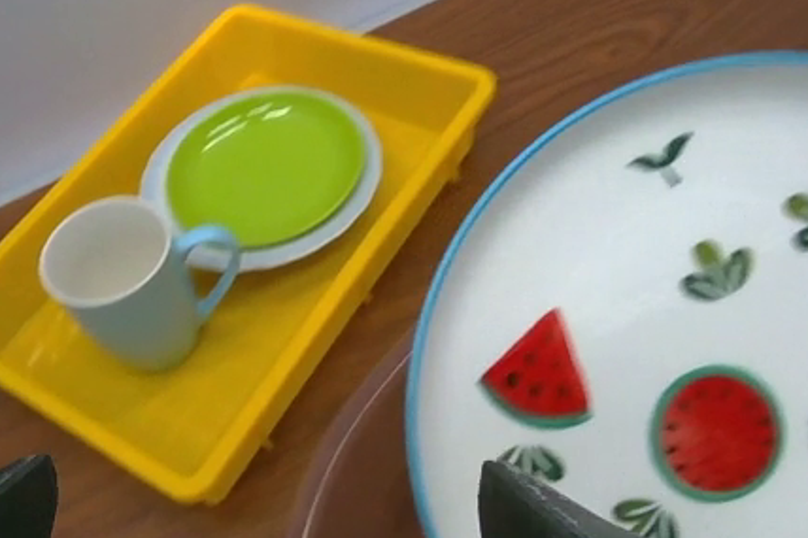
camera range to the plate at pixel (652, 331):
22.3 cm
width across the mug:
11.1 cm
the mug depth from viewpoint:
47.5 cm
